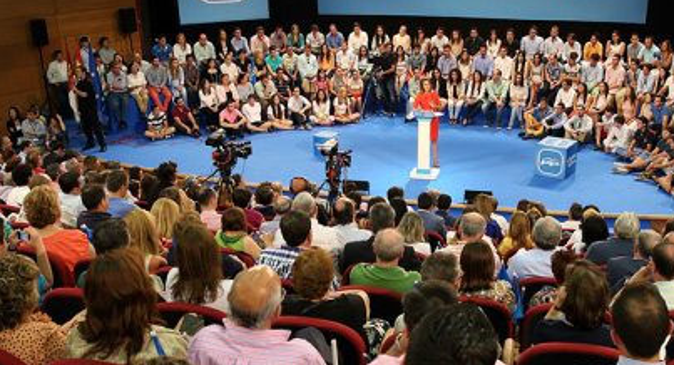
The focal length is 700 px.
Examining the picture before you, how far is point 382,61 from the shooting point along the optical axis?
13.4 m

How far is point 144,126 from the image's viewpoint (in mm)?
12797

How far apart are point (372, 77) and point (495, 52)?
7.98ft

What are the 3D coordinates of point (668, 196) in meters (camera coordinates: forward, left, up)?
(8.95, -4.34, -0.19)

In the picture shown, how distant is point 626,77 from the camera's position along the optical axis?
11.6 m

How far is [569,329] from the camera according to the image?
10.0 feet

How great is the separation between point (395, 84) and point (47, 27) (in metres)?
6.23

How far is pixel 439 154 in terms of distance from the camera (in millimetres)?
10960

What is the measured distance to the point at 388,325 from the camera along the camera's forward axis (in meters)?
3.46

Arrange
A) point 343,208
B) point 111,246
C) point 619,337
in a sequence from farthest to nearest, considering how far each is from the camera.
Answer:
point 343,208
point 111,246
point 619,337

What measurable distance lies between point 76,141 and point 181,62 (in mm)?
2376

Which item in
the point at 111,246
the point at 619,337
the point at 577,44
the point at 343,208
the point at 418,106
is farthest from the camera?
the point at 577,44

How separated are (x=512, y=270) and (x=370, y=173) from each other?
217 inches

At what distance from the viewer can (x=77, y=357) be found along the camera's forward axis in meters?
2.67

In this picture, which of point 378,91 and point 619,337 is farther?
point 378,91

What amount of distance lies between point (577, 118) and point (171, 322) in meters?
9.26

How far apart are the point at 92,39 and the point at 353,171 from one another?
6136 mm

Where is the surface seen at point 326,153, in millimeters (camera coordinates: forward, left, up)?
(8899, 119, 371)

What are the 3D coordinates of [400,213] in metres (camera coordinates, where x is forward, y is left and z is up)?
(6.35, -0.58, -0.28)

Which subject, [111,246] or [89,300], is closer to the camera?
[89,300]

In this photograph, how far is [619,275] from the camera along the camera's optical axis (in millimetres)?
4448

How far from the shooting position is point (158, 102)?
40.6 ft

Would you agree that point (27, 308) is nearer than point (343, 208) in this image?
Yes
